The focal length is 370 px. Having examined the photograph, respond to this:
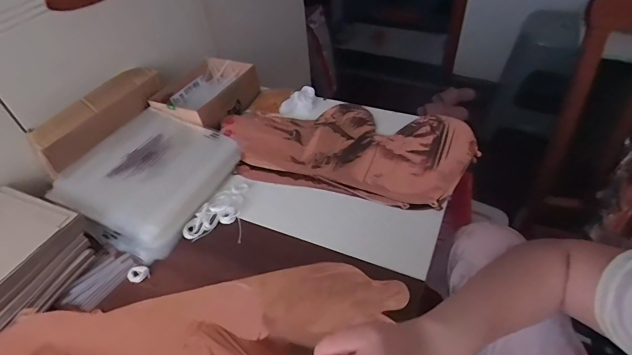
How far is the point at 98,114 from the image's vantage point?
2.015ft

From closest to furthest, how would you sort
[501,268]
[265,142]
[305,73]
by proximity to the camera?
[501,268] → [265,142] → [305,73]

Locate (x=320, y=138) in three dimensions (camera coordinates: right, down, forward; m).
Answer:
(0.008, -0.072, 0.681)

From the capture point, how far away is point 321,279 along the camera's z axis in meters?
0.486

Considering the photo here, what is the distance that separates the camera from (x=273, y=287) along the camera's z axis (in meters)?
0.481

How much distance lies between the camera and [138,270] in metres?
0.509

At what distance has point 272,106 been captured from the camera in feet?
2.491

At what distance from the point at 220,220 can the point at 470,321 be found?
1.228 ft

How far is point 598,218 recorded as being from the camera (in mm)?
820

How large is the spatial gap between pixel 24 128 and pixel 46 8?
18.4 centimetres

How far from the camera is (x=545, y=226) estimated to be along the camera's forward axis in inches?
40.92

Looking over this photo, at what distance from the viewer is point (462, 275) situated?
0.499m

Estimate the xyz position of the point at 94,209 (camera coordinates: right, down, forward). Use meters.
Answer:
(-0.327, 0.047, 0.547)

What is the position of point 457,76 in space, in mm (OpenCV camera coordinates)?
(923, -662, 2422)

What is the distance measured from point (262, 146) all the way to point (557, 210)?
81.2cm

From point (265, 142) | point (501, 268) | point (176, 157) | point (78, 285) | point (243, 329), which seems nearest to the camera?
point (501, 268)

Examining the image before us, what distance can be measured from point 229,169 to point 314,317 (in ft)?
0.963

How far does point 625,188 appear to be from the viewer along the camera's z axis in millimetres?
831

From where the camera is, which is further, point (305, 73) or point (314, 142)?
point (305, 73)

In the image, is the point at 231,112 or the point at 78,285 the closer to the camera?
the point at 78,285

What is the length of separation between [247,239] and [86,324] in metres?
0.214

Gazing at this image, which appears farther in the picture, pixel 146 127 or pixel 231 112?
pixel 231 112

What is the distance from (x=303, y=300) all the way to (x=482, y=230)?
0.856ft
